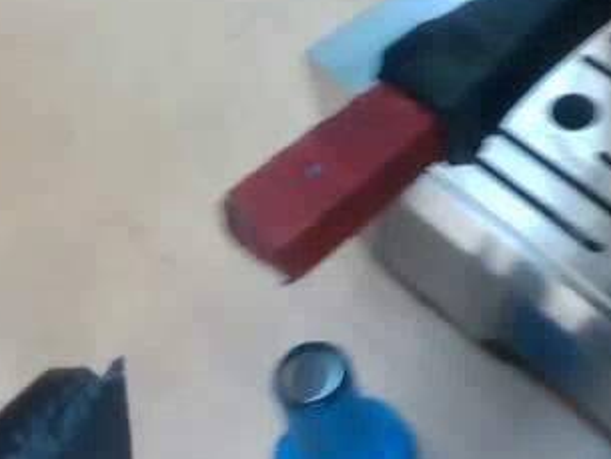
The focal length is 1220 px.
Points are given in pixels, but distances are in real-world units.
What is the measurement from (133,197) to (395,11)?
0.457 ft

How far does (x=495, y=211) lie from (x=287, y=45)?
7.52 inches

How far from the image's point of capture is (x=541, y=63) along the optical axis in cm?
27.8

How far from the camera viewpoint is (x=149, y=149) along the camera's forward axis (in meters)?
0.553

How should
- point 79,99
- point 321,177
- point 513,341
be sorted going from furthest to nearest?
point 79,99 > point 513,341 > point 321,177

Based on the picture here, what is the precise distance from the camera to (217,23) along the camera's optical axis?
59.7 cm

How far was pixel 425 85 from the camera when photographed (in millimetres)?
270

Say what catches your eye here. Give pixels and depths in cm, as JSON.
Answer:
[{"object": "wooden table", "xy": [45, 91], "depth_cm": 58.9}]

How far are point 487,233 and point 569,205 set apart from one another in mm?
30

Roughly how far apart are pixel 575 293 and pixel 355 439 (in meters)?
0.086

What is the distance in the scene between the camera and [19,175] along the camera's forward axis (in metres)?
0.558

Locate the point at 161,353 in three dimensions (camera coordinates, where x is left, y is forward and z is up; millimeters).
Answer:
(55, 484, -48)

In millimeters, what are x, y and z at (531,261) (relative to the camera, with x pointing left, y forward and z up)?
(-76, 409, -11)

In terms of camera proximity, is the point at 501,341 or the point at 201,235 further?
the point at 201,235

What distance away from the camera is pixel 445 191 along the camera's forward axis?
0.433 metres

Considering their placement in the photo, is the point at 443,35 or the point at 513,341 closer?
the point at 443,35

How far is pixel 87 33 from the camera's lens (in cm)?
61.0

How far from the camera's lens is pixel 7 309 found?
1.678ft
